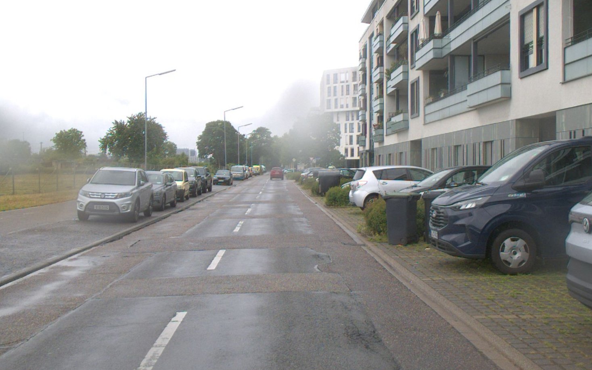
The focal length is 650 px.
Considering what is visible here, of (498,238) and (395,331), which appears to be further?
(498,238)

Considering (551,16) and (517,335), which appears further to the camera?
(551,16)

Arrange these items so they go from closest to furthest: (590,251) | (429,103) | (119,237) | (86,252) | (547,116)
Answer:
(590,251)
(86,252)
(119,237)
(547,116)
(429,103)

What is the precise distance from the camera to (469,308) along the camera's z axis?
740 centimetres

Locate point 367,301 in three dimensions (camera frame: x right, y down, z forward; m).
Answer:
(0.85, 1.32, 7.80)

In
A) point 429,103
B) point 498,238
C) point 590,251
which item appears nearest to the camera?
point 590,251

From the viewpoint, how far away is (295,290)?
8.41m

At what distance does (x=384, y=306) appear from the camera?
746 cm

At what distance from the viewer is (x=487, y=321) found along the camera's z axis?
6.88m

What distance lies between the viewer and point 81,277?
34.2 feet

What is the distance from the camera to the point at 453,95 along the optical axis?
37.4m

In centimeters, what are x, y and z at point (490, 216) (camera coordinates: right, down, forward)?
(286, 44, 963)

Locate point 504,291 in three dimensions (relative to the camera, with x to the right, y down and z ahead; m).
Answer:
(2.66, 1.30, 8.38)

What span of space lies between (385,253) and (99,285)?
18.1 ft

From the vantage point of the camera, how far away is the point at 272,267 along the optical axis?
10537 millimetres

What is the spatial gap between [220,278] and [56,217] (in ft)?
46.2

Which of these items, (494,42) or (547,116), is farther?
(494,42)

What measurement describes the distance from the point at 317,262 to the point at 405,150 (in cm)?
4131

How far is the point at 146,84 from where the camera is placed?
167 ft

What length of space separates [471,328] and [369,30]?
2591 inches

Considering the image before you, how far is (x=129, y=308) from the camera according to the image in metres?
7.71

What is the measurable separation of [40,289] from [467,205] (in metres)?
6.37

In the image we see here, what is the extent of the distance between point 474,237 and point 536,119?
1968cm
